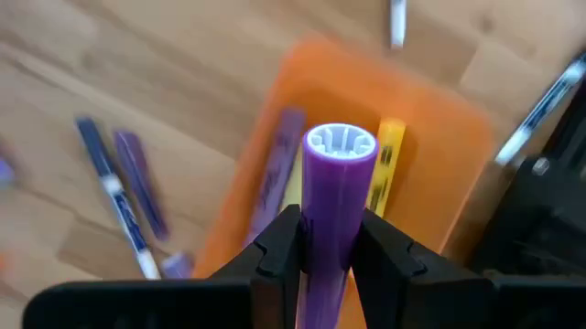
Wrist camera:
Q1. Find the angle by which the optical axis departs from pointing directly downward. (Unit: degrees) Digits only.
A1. 6

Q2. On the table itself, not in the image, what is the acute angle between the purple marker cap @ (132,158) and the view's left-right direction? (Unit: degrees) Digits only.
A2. 76

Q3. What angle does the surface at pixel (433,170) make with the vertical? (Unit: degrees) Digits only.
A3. 90

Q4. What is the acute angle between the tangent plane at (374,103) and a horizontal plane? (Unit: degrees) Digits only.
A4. 0

